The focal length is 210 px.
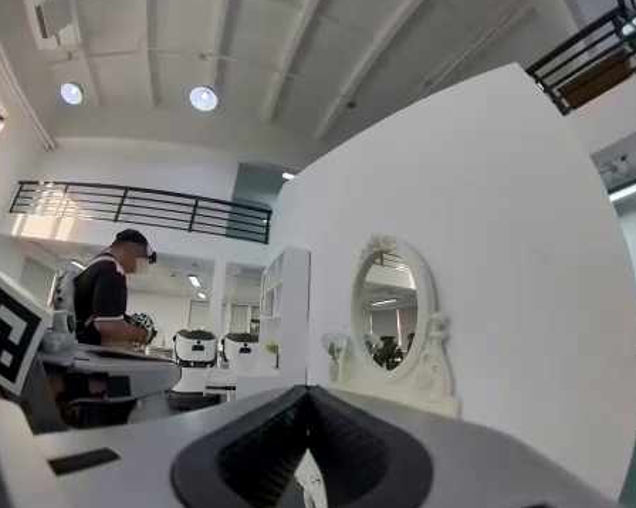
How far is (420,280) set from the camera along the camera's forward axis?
787mm

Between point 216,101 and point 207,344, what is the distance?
434.1cm

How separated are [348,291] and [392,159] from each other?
835 millimetres

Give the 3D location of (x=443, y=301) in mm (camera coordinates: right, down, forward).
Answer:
(478, 170, 735)

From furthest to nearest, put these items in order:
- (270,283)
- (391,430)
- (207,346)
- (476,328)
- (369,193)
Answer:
(207,346) > (270,283) > (369,193) > (476,328) > (391,430)

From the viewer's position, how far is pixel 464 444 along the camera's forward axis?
0.146ft

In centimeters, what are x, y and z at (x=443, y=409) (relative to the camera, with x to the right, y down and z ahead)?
(42.8, 50.2, 54.4)

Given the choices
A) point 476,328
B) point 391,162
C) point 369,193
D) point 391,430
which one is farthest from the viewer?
point 369,193

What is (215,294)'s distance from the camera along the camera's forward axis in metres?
3.345

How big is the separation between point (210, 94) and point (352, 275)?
443.7 cm

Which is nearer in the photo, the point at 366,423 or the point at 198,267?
the point at 366,423

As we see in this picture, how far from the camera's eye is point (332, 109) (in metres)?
4.708

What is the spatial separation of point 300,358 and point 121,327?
51.87 inches

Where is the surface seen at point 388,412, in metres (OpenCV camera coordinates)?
(0.030, 0.064, 0.071)

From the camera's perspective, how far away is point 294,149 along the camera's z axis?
5.340 m

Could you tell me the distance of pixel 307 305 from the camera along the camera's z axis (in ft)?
6.047

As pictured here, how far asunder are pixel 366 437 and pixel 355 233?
1.369 metres

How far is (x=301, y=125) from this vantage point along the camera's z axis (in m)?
5.313

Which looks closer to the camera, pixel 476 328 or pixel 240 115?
pixel 476 328

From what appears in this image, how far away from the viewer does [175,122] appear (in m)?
4.204

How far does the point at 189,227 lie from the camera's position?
3.672 metres

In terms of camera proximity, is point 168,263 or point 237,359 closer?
point 237,359

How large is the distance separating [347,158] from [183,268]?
396.4cm
